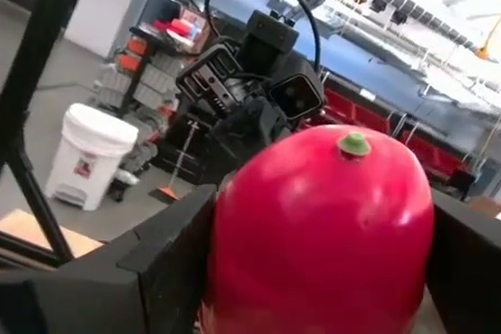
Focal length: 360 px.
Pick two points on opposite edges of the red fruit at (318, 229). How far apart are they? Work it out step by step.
Actual span ≈ 5.0 cm
Edges: (214, 229), (432, 229)
Span in pixels = 432 − 214 = 218 px
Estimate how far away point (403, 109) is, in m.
5.069
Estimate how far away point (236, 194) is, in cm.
8.3
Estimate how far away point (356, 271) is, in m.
0.073
